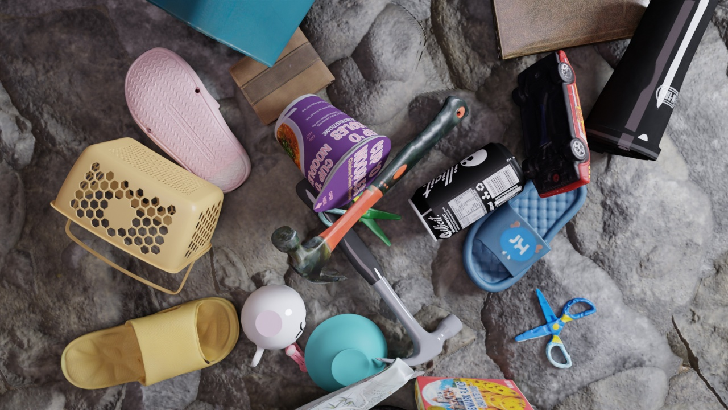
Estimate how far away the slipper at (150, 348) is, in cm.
73.9
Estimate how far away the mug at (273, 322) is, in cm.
73.3
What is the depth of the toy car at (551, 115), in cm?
69.1
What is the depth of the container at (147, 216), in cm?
70.1
